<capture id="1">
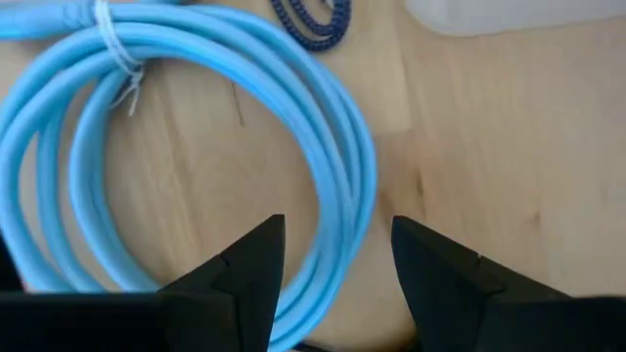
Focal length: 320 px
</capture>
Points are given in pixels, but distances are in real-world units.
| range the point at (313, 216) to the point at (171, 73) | 8 centimetres. |
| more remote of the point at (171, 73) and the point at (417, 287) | The point at (171, 73). |
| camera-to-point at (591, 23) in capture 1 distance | 12 centimetres. |
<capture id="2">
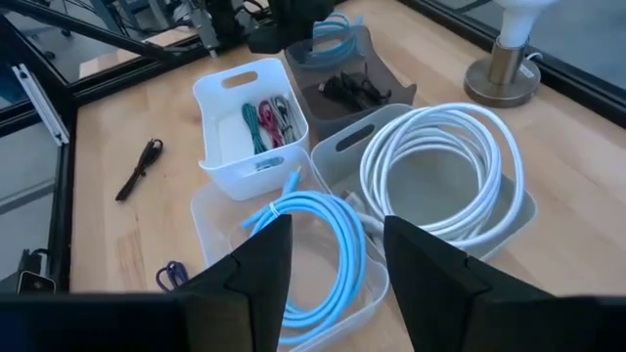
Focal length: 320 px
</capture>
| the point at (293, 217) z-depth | 40 centimetres. |
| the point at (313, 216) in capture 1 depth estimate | 13 centimetres. |
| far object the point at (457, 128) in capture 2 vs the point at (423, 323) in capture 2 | The point at (457, 128) in capture 2. |
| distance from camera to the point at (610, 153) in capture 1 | 13 centimetres. |
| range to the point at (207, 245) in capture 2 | 37 centimetres. |
